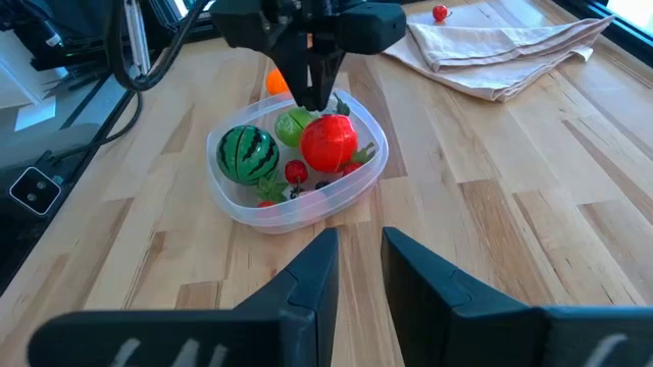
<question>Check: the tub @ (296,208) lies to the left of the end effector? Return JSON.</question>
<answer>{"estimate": true}</answer>
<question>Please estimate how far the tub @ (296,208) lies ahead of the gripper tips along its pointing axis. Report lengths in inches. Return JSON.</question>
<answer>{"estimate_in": 5.8}</answer>
